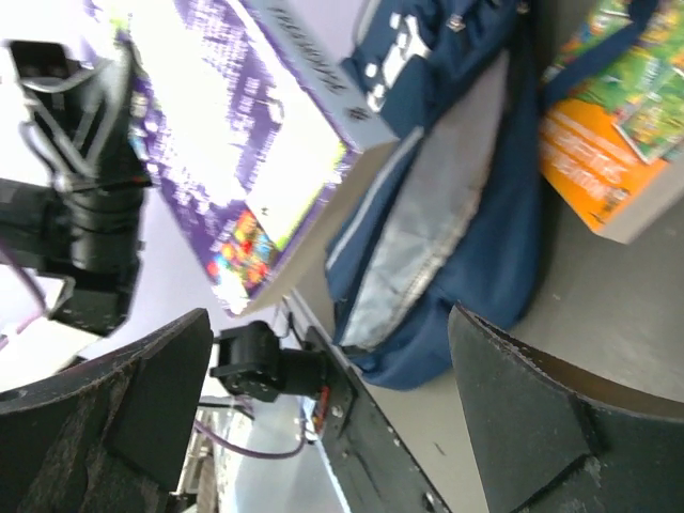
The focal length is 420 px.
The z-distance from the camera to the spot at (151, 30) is 207 millimeters.
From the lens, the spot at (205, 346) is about 139 millimeters away.
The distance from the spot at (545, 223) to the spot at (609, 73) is 103 millimeters.
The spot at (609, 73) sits 256 millimeters from the camera.
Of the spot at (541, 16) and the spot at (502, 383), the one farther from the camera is the spot at (541, 16).
